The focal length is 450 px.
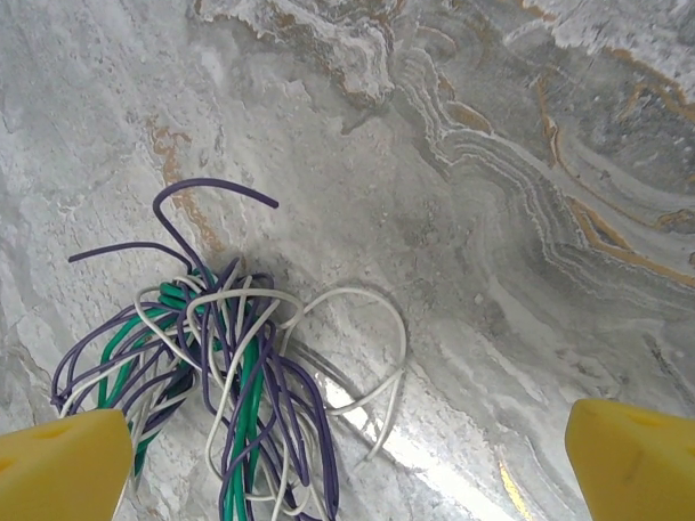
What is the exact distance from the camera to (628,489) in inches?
3.01

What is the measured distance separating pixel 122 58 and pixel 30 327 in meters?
0.141

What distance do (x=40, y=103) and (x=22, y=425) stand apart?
0.165 metres

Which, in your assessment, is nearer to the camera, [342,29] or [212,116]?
[342,29]

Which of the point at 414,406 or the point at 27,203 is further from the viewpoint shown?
the point at 27,203

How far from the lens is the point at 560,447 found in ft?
0.423

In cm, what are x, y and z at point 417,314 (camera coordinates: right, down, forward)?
(2.3, 1.7, 14.6)

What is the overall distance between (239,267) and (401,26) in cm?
10.2

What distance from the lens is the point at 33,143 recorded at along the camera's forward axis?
22.4 centimetres

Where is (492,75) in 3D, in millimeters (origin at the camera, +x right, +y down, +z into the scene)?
(45, -57, 137)

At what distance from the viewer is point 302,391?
16.1cm

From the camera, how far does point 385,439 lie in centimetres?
15.0

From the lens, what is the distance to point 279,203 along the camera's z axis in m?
0.167

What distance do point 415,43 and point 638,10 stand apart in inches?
2.47

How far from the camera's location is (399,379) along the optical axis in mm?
148

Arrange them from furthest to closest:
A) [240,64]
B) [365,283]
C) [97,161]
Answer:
1. [97,161]
2. [240,64]
3. [365,283]

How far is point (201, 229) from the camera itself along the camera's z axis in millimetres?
181
